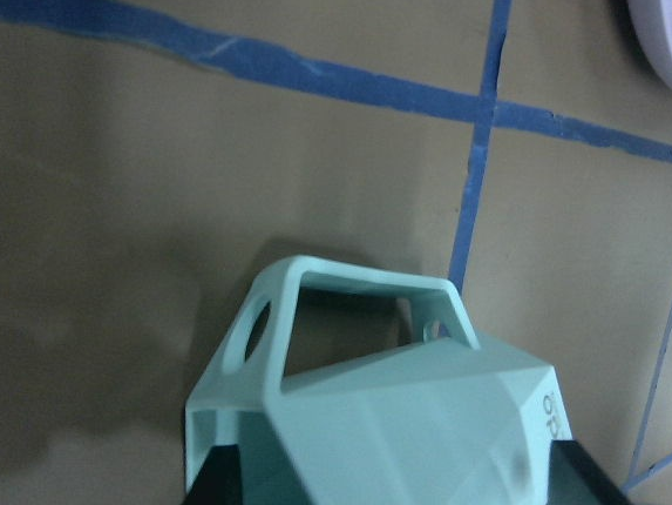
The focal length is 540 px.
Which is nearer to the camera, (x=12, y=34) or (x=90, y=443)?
(x=12, y=34)

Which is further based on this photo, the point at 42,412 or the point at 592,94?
the point at 592,94

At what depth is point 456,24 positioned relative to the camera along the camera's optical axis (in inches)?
7.24

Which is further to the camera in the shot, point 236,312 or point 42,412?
point 236,312

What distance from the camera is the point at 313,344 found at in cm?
17.7

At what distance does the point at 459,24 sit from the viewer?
185mm

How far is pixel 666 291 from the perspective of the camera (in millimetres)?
353

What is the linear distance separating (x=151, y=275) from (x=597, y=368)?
27.4 cm

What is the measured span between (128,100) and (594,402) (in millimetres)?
310

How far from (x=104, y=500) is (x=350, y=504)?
7.5cm

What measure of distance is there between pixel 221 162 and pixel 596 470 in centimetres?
11.9

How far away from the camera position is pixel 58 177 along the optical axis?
0.400 ft

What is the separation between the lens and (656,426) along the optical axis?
40.4cm

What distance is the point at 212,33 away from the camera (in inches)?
5.32

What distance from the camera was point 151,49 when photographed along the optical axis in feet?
0.419

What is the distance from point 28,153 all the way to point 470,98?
14.3 cm

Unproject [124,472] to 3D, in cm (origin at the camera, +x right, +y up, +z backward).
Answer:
(-5.7, -5.9, -14.7)

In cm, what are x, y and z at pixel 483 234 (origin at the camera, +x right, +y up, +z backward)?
(6.0, 0.7, -22.0)

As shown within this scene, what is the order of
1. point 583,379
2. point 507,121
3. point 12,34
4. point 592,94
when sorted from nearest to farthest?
1. point 12,34
2. point 507,121
3. point 592,94
4. point 583,379

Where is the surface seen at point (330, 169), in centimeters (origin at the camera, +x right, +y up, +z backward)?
(-0.2, 2.5, -16.6)

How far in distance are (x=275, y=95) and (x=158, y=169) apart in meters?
0.038

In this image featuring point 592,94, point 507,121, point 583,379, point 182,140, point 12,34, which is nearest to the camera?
point 12,34

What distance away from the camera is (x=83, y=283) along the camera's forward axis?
0.427ft
